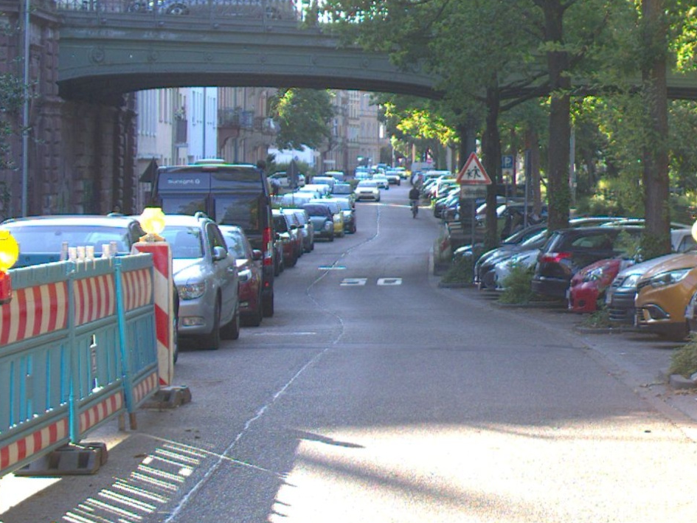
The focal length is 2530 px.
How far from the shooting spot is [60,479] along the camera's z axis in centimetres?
1304

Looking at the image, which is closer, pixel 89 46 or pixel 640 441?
pixel 640 441

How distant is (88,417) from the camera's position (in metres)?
13.8

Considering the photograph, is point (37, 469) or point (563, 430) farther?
point (563, 430)

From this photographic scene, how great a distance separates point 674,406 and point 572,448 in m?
3.79

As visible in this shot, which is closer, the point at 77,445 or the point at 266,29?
the point at 77,445

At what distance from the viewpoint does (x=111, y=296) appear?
14714 mm

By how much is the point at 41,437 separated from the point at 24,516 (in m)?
1.04

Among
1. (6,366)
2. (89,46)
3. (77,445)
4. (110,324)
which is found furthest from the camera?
(89,46)

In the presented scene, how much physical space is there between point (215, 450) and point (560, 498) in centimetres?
260

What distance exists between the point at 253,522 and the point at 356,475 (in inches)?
82.0

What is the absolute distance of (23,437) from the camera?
12190 mm

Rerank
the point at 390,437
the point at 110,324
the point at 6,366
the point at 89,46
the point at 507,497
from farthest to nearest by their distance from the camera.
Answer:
the point at 89,46, the point at 390,437, the point at 110,324, the point at 507,497, the point at 6,366

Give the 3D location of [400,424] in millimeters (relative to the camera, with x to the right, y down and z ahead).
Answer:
(342, 1056, 16526)

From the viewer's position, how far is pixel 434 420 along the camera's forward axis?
1686 cm

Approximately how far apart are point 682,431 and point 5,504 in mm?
6183

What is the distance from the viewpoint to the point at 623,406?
61.0 feet

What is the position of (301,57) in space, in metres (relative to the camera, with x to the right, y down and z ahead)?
(-1.23, -5.25, 65.30)

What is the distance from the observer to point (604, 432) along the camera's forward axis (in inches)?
638

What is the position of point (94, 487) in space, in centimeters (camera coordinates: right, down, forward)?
(-127, 112, 1276)

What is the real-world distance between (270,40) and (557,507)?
53172mm

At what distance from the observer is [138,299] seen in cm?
1600

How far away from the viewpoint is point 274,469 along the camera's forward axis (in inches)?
534
